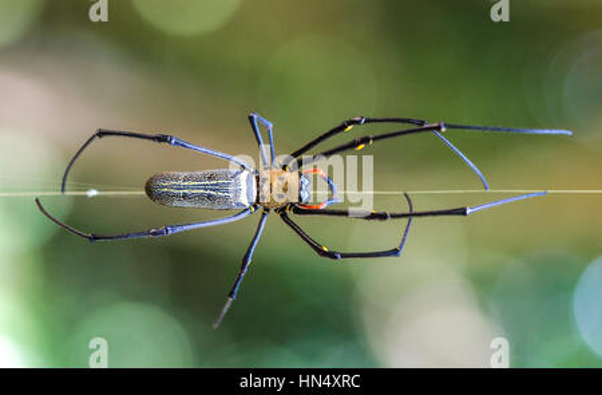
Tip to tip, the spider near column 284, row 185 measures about 15.0 centimetres.
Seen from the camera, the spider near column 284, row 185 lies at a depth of 12.8 centimetres.
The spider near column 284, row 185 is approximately 5.8 centimetres in width.
